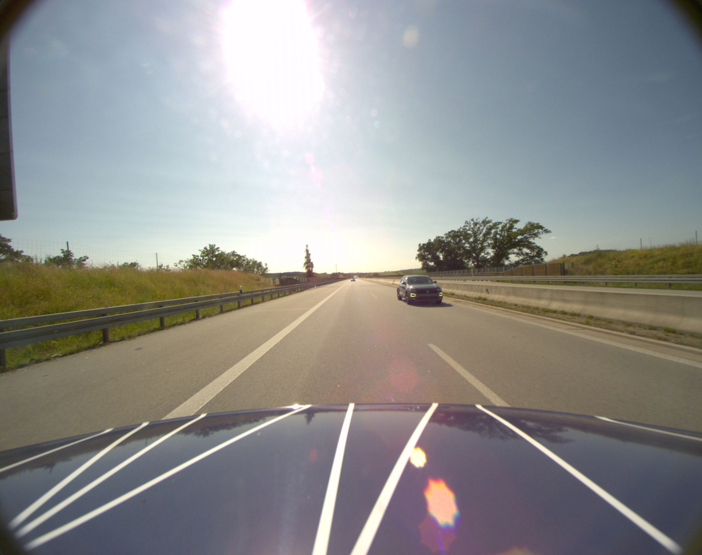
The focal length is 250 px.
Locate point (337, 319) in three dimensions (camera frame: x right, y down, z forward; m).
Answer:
(-0.61, 1.57, 9.75)

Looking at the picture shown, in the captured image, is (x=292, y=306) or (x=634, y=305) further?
(x=292, y=306)

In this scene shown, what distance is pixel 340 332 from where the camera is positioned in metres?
7.44

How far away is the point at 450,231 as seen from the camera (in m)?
77.4

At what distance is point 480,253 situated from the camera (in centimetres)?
6981

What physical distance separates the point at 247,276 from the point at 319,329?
23.2 meters

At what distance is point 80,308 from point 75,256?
70570mm

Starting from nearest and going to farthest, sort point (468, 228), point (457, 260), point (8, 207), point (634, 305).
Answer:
point (634, 305) → point (8, 207) → point (468, 228) → point (457, 260)

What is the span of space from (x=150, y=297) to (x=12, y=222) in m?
6.22

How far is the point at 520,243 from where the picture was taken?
6104cm

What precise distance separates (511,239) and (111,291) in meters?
68.9

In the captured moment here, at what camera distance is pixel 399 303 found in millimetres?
14168

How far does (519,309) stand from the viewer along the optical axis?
1018cm

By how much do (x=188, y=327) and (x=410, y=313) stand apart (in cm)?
867

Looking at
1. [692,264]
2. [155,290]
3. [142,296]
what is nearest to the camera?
[142,296]

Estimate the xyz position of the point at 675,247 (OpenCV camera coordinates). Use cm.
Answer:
(2792, -285, 2129)

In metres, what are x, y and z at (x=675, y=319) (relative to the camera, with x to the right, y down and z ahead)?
(7.16, 0.86, 5.47)

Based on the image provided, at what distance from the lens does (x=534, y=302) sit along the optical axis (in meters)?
9.69

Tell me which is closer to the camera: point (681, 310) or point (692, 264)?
point (681, 310)

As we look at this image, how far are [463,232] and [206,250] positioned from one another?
231 ft

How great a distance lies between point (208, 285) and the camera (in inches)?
764

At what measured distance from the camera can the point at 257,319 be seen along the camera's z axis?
1043 cm

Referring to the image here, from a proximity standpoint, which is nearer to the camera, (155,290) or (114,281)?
(114,281)
